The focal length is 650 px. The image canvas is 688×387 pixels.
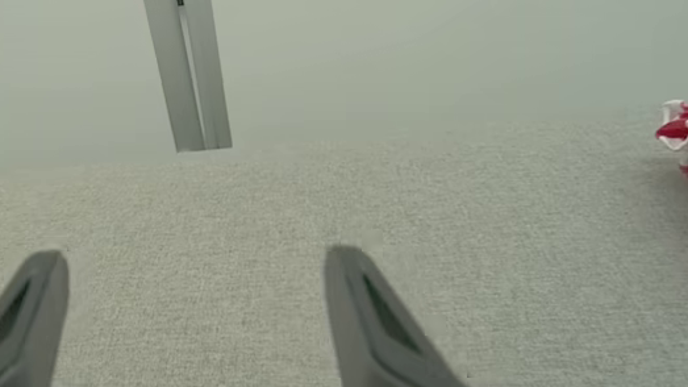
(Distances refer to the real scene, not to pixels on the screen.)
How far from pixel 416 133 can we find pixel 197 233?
0.19 metres

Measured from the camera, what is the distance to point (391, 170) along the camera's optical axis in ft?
1.44

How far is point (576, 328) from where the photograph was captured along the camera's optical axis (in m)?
0.30

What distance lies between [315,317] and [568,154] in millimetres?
220

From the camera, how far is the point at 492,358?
28.4 centimetres

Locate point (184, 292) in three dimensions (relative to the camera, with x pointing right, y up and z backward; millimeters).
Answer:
(-79, -51, -324)

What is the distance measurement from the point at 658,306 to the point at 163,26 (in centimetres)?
61.0

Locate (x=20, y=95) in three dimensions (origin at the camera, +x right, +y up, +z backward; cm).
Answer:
(-41.2, 13.0, -78.3)

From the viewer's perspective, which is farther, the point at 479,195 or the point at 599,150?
the point at 599,150

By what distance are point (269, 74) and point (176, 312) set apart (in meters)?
0.51

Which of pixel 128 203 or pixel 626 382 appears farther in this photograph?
pixel 128 203

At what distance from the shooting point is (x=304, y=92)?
2.616 ft

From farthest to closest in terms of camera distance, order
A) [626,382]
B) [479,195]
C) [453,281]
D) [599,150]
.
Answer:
[599,150]
[479,195]
[453,281]
[626,382]

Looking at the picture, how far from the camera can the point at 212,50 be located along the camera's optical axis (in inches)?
30.22

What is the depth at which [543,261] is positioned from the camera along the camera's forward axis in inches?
13.44

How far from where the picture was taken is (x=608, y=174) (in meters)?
0.42

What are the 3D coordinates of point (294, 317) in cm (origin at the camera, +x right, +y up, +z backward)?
(-2.2, -5.8, -30.5)

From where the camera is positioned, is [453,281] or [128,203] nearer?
[453,281]

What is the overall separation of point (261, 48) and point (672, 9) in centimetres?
42.7

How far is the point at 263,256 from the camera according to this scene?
350 mm

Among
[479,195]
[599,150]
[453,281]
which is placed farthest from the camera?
[599,150]

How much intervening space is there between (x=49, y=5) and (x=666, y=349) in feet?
2.32

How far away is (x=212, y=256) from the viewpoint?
0.35 metres
